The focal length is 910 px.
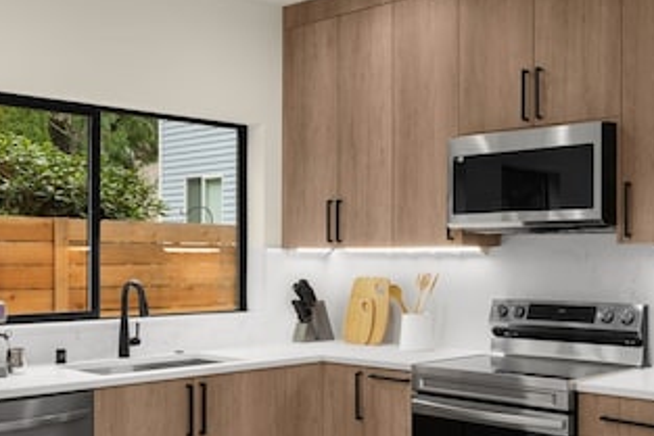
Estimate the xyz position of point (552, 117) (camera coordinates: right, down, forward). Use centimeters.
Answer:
(91, -40, 367)

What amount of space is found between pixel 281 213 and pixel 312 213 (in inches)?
9.0

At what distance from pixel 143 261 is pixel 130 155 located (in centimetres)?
50

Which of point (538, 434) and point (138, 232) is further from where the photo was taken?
point (138, 232)

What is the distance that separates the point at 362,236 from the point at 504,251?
70 cm

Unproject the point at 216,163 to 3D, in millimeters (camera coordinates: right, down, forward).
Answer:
(-562, -275, 4699)

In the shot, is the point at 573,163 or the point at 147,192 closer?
the point at 573,163

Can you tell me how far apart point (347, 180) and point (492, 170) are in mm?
902

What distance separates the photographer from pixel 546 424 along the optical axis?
3.20 meters

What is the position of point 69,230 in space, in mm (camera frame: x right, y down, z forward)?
(-1132, 58, 4083)

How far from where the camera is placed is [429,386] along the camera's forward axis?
11.9 ft

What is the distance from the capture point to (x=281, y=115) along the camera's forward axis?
15.8ft

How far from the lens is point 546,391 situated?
3204 mm

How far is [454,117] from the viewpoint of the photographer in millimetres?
4036

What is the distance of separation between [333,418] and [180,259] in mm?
1124

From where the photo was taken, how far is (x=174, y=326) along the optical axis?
4.33 metres

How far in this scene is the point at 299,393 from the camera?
4.06 metres

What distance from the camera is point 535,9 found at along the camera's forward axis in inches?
147

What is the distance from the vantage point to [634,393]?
9.87ft

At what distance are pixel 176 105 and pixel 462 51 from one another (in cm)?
136

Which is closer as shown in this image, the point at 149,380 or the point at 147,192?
the point at 149,380
